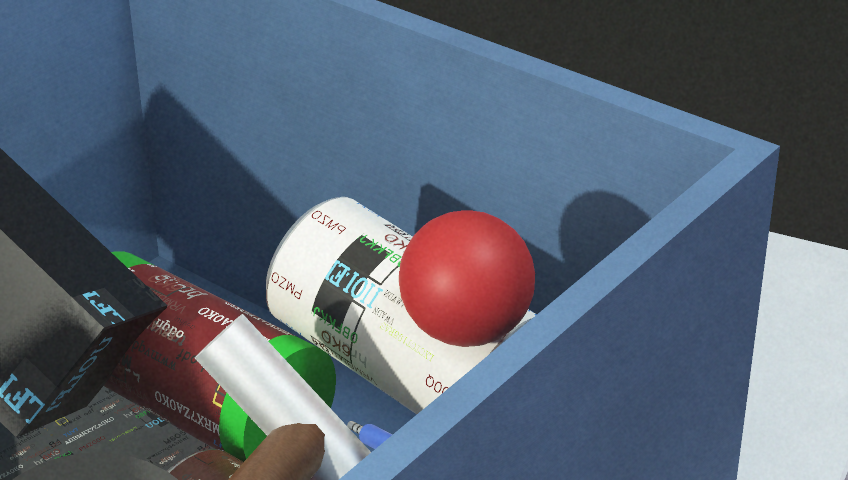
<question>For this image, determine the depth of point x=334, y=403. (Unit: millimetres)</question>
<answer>approx. 927 mm</answer>
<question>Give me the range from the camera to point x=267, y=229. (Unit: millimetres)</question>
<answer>approx. 959 mm</answer>
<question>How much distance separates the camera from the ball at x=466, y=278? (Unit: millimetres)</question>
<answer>approx. 689 mm</answer>
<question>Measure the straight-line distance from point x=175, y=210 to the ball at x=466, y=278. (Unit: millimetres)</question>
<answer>approx. 359 mm</answer>
